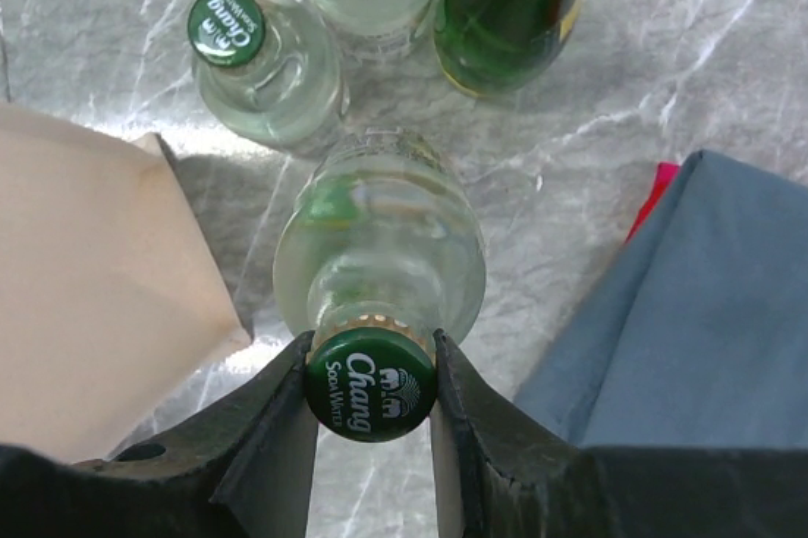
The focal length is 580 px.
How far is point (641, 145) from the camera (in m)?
0.367
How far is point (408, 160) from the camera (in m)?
0.173
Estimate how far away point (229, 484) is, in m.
0.042
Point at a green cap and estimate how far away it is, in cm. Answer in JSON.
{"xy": [226, 18], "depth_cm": 19.5}
